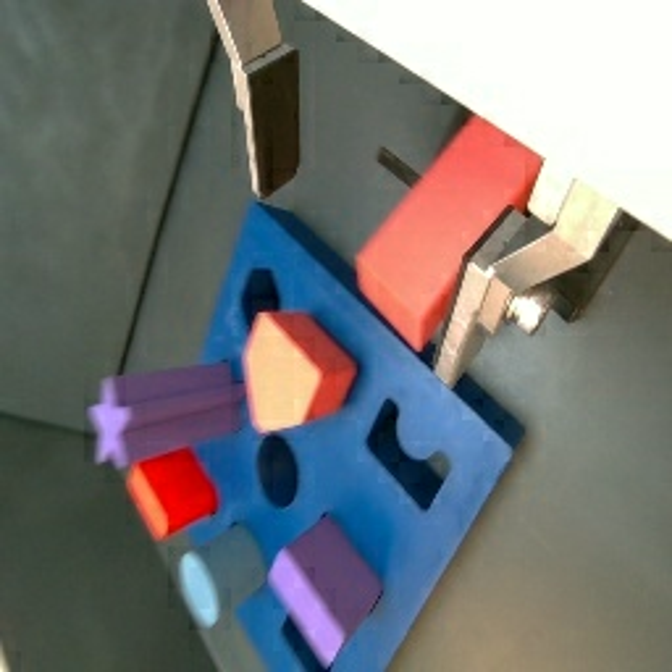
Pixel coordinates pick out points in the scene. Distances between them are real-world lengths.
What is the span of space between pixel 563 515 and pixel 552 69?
0.811 feet

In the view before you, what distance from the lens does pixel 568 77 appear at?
6.3 centimetres

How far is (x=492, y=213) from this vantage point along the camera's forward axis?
0.634 ft

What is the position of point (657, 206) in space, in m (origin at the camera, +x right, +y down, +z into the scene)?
(0.049, -0.015, 0.061)

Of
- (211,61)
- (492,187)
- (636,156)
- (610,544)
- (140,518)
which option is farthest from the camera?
(140,518)

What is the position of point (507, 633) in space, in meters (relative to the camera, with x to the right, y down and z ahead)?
(0.120, 0.148, 0.273)

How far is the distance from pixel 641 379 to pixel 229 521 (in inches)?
11.85

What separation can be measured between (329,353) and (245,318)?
0.10 meters

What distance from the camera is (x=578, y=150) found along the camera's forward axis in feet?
0.22

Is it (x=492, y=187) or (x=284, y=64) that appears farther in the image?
(x=492, y=187)

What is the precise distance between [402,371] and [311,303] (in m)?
0.08

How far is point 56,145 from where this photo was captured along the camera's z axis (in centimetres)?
40.8

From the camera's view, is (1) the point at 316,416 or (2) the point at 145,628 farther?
(2) the point at 145,628

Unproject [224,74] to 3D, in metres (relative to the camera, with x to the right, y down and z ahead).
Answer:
(-0.102, -0.195, 0.401)

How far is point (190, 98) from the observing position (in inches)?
16.22

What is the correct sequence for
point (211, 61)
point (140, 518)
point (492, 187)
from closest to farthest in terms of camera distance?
1. point (492, 187)
2. point (211, 61)
3. point (140, 518)

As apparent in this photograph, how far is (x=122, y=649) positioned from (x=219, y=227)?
33.5 centimetres

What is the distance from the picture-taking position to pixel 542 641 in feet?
0.86

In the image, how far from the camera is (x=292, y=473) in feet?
1.16

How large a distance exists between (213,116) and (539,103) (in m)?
0.40

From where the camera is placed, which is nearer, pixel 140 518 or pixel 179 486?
pixel 179 486

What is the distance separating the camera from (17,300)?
1.493 feet

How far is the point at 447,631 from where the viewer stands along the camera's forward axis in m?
0.29
